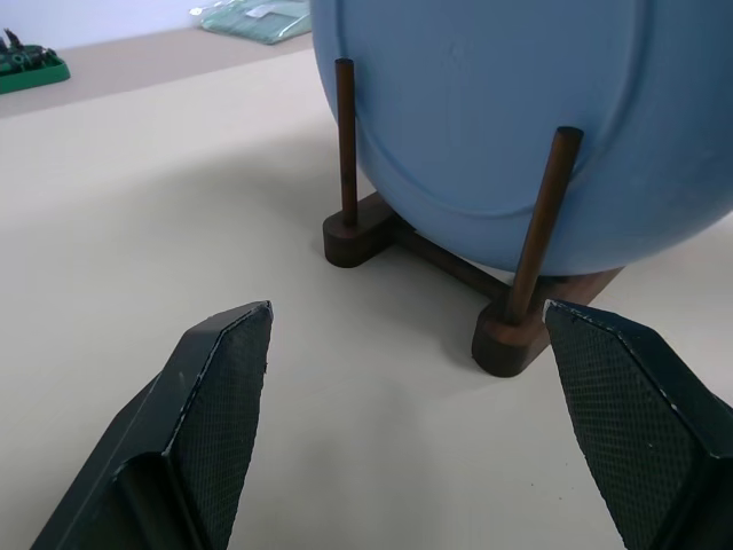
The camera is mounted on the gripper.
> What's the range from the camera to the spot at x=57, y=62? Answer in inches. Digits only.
18.0
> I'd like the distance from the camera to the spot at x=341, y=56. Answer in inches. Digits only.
7.5
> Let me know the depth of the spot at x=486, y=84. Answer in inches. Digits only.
5.8
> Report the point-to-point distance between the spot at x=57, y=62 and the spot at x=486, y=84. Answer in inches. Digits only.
19.6
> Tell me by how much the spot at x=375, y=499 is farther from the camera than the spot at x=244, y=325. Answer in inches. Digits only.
2.1
